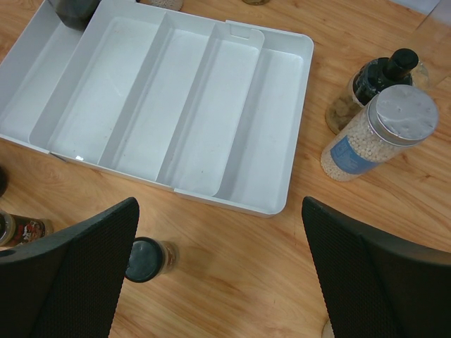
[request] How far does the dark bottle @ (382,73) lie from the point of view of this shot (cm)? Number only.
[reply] 29.0
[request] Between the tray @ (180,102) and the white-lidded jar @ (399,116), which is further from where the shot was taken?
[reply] tray
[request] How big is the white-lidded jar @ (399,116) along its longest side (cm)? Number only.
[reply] 14.8
